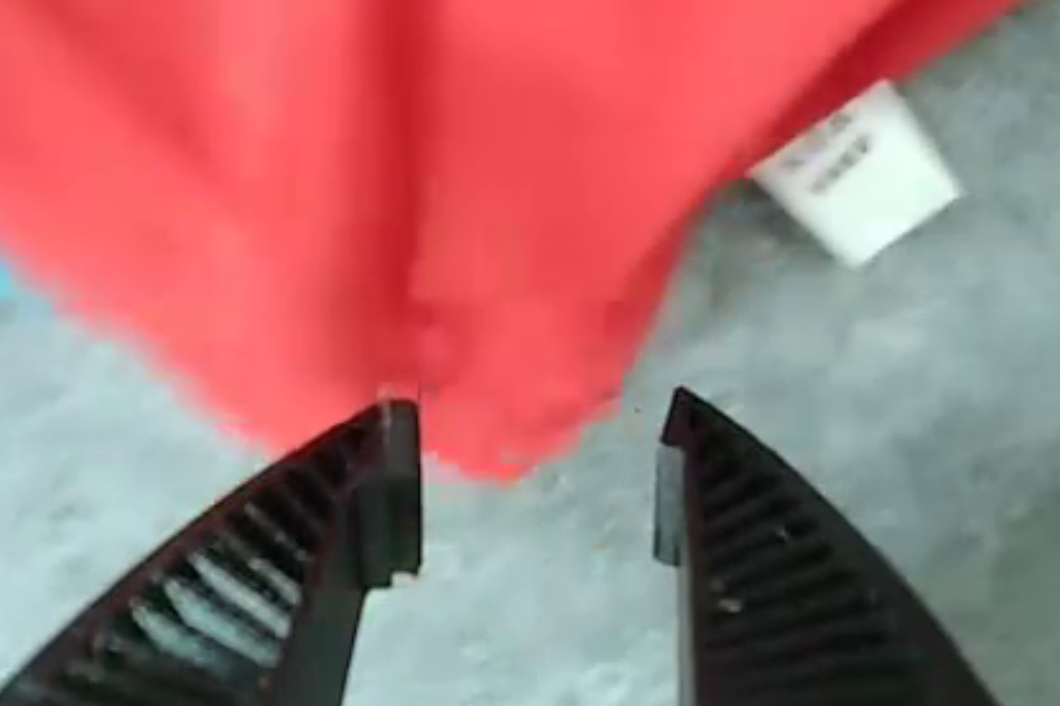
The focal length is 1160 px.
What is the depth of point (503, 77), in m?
0.119
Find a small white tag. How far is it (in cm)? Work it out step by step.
Position in the image: (852, 174)
Endpoints: (798, 222), (926, 135)
Size in pixels = √((926 − 798)² + (222 − 135)²) = 155 px
Real size ≈ 1.7 cm
Distance from the camera = focal length × real size ÷ size in pixels = 1160 × 1.7 ÷ 155 = 12.7 cm
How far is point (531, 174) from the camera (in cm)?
12.2
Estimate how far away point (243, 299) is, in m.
0.125
